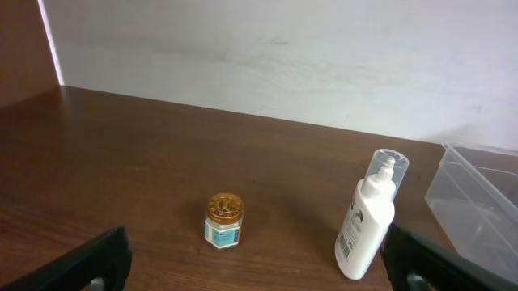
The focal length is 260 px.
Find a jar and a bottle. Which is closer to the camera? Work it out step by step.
Jar: pixel (223, 218), depth ~ 26.8 cm
Bottle: pixel (369, 217), depth ~ 23.1 cm
Compare the depths: 23.1 < 26.8
Closer to the camera: bottle
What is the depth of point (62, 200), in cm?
32.8
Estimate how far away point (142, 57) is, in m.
0.617
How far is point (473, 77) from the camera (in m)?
0.540
